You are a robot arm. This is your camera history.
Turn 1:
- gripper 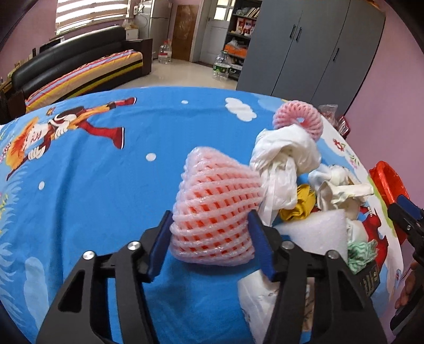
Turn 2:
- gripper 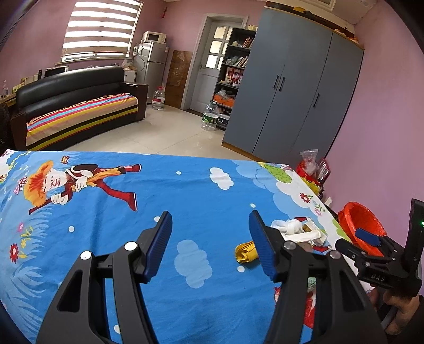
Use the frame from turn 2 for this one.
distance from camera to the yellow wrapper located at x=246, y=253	0.226 meters
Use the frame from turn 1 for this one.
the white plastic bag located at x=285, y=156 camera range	0.147 meters
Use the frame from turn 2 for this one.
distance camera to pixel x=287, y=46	1.162 meters
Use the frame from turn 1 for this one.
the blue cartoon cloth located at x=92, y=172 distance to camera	0.155 meters
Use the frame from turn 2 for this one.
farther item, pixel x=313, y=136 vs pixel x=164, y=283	pixel x=313, y=136
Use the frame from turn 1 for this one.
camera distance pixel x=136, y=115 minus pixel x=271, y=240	0.155 meters
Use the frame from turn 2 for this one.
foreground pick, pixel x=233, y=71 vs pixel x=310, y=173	pixel x=310, y=173
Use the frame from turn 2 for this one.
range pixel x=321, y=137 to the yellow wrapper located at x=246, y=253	1.743 meters
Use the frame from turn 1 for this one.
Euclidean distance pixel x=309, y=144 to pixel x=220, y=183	0.112 meters
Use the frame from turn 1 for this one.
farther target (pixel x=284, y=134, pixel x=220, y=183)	pixel x=284, y=134
